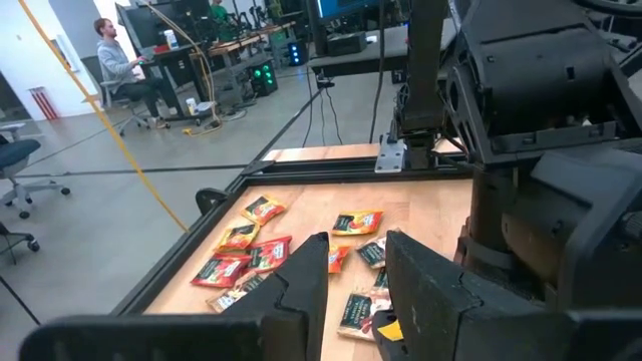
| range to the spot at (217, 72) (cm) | 456 |
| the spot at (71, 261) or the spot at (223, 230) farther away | spot at (71, 261) |
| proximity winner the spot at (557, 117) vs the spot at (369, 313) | spot at (557, 117) |
